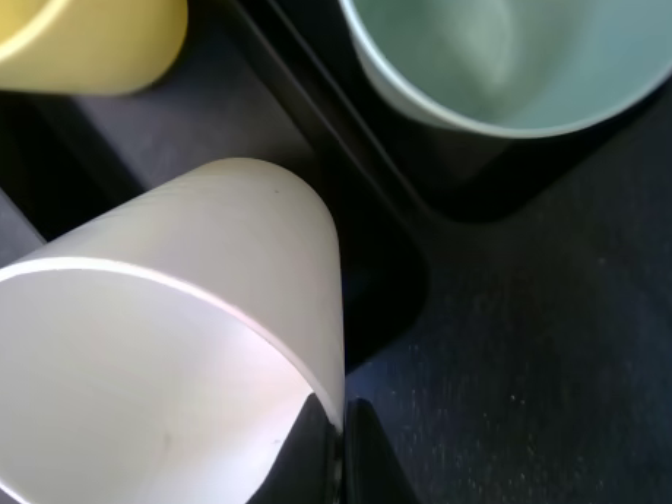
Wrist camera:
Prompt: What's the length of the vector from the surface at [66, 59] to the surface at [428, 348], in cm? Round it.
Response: Best guess: 15 centimeters.

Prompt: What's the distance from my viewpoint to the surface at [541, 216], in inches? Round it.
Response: Roughly 7 inches from the viewpoint.

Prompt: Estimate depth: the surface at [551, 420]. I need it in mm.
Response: Looks like 197 millimeters.

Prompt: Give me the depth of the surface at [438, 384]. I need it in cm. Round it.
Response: That's 19 centimeters.

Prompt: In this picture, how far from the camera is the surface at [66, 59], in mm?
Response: 101 millimeters or so.

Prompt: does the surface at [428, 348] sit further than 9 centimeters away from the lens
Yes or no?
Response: yes

